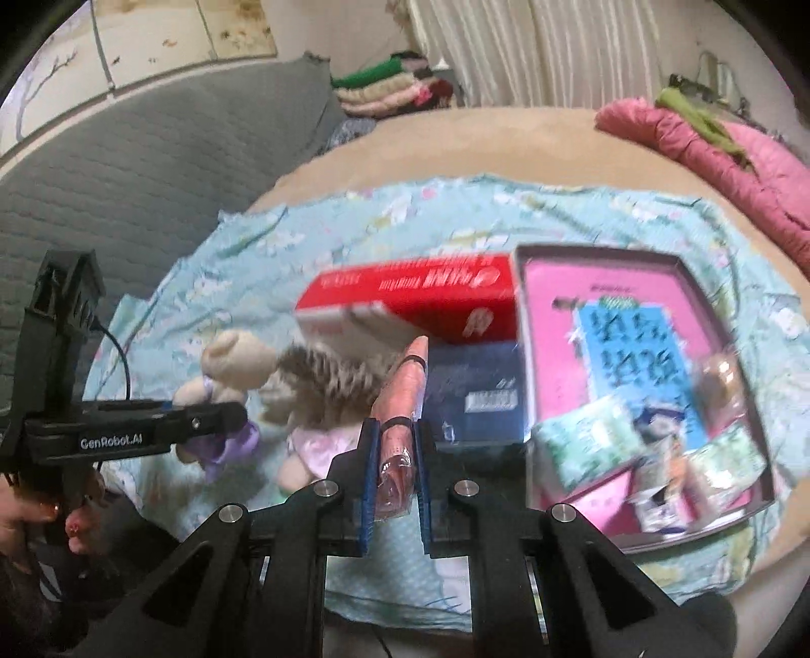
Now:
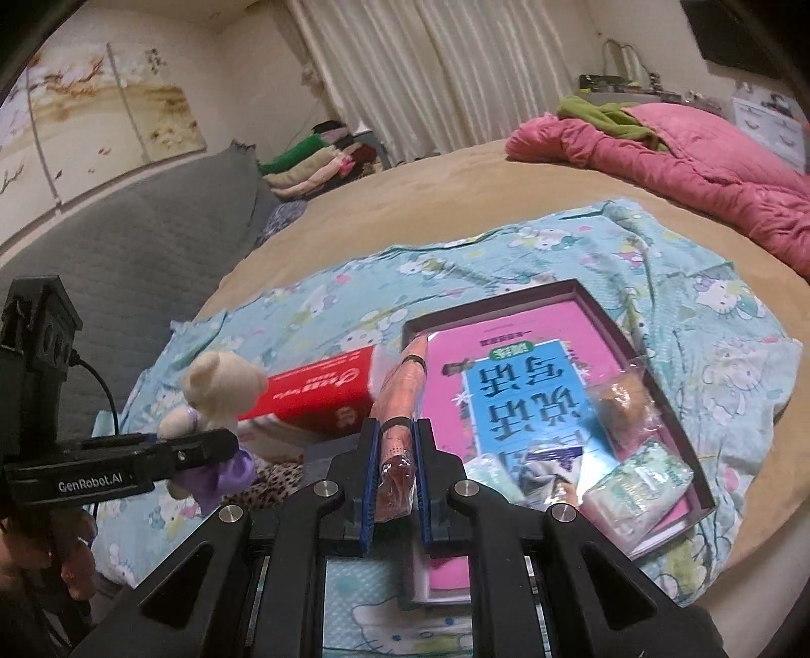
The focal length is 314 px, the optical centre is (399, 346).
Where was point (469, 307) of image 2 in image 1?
[579, 250]
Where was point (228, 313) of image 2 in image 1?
[288, 208]
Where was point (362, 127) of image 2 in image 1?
[442, 64]
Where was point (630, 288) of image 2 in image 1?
[723, 282]
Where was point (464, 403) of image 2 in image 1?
[577, 341]
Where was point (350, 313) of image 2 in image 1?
[439, 227]
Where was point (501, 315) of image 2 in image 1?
[609, 267]
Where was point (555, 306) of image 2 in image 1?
[657, 275]
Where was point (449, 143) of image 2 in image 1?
[528, 99]
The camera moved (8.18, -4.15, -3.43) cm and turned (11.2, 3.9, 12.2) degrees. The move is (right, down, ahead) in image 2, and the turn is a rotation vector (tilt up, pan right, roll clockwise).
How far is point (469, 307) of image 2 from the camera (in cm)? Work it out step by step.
Same point in image 1: (579, 250)
Lens distortion: too large to triangulate
Depth ≈ 36.9 cm
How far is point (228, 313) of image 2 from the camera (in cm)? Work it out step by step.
Same point in image 1: (288, 208)
Lens distortion: too large to triangulate
Depth ≈ 72.6 cm
